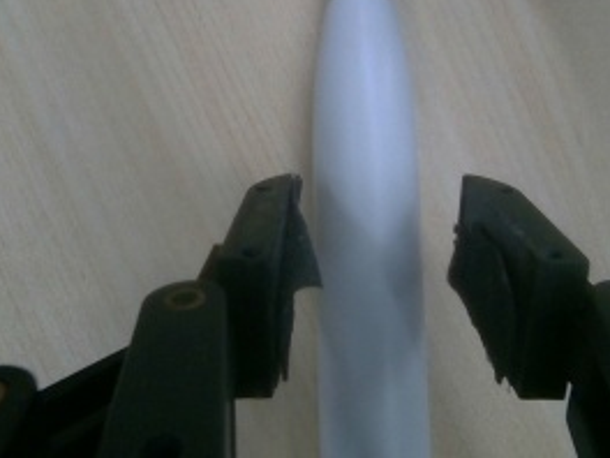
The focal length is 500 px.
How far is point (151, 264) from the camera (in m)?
0.13
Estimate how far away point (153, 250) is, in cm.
12.8
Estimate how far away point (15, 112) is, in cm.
12.7
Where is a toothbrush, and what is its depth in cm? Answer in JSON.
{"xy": [363, 165], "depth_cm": 9.9}
